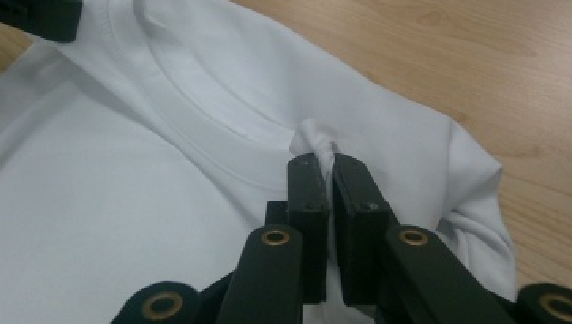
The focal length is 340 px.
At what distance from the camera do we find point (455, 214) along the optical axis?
11.2 cm

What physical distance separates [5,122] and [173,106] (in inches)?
4.02

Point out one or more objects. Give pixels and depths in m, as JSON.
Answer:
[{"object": "collar", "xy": [198, 122], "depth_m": 0.168}]

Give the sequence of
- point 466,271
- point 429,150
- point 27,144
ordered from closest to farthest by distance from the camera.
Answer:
1. point 466,271
2. point 429,150
3. point 27,144

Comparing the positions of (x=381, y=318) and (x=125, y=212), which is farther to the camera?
(x=125, y=212)

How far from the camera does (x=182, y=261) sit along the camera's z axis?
12.9 centimetres

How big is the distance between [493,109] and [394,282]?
0.131 m

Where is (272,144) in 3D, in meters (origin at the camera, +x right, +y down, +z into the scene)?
(-0.006, -0.007, 0.148)

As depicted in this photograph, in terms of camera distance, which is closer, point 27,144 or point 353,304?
point 353,304

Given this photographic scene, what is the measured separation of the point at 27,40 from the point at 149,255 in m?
0.203

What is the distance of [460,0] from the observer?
20.3cm

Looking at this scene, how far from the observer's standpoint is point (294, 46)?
0.171 meters

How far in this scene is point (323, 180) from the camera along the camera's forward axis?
89mm

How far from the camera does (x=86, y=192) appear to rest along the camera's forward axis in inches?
6.53

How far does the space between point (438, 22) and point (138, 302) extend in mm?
206

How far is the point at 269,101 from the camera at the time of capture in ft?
0.553

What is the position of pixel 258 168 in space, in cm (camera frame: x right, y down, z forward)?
(-1.1, 0.3, 14.4)

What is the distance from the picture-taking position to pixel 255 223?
0.135m
